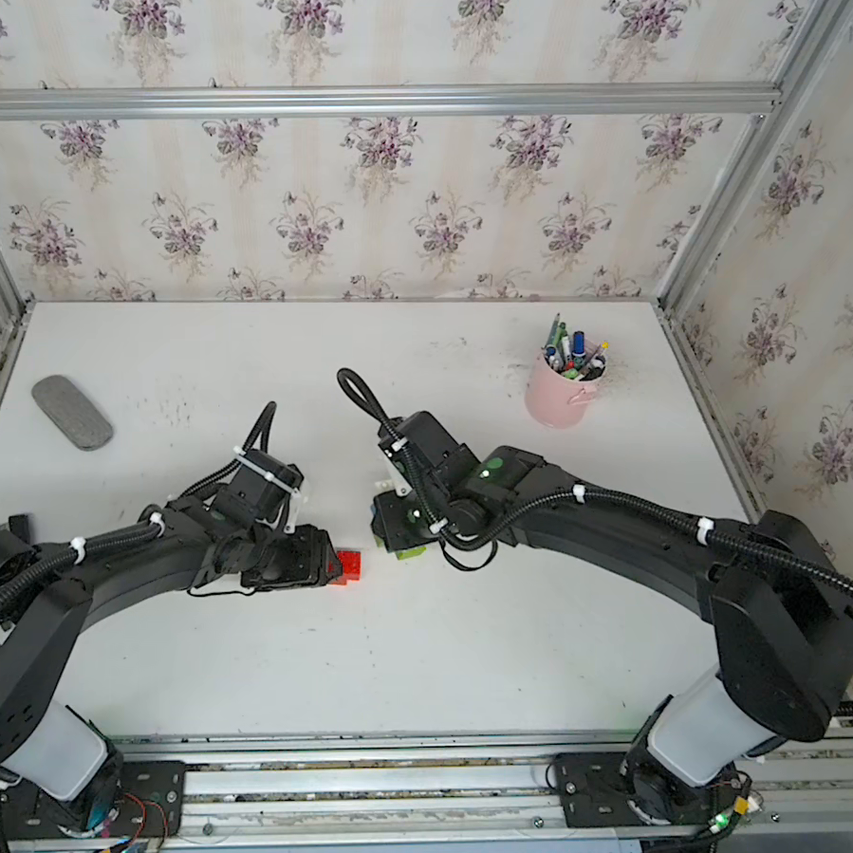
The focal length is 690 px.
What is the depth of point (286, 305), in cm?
125.1
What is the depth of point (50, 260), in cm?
118.1
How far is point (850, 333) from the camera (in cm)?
88.0
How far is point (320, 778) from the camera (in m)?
0.76
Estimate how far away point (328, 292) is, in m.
1.25
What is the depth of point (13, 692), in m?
0.44
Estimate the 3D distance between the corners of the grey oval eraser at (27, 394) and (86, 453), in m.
0.15
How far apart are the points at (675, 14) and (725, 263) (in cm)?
41.9
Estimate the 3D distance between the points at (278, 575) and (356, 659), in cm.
16.1
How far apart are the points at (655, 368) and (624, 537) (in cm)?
70.7
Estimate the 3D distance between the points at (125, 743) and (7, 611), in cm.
46.9
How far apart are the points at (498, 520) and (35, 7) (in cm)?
83.4
